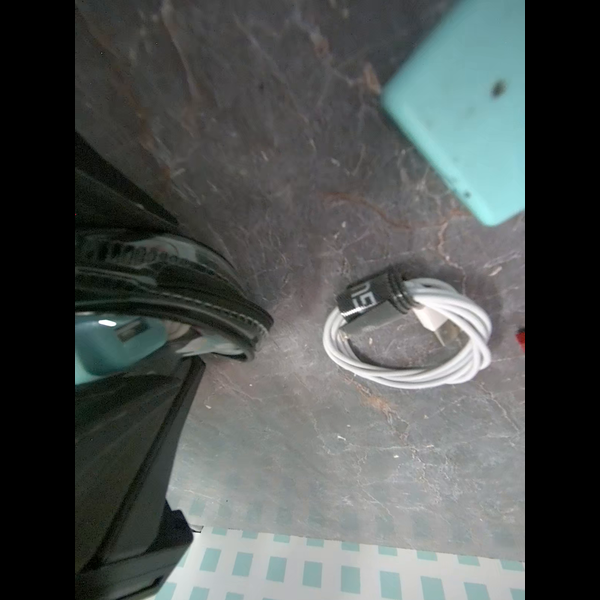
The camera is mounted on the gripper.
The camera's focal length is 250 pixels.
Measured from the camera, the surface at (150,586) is 12 cm away.
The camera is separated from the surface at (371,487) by 25 cm.
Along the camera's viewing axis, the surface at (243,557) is 46 cm out.
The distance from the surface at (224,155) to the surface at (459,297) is 9 cm.
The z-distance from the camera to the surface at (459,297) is 9 cm.
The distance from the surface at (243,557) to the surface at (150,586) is 48 cm.
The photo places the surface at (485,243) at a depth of 9 cm.
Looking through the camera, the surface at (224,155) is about 8 cm away.
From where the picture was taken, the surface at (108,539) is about 10 cm away.
